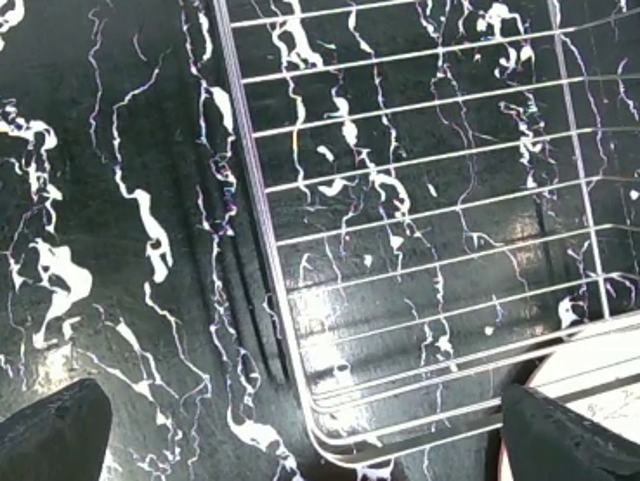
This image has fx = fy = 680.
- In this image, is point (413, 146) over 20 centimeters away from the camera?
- yes
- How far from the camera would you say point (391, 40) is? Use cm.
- 42 centimeters or so.
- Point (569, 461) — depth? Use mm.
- Somewhere near 108 millimeters.
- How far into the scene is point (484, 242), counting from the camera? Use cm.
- The depth is 43 centimeters.
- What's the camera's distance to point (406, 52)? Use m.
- Roughly 0.42 meters.
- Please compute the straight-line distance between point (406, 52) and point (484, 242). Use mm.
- approx 125 millimeters
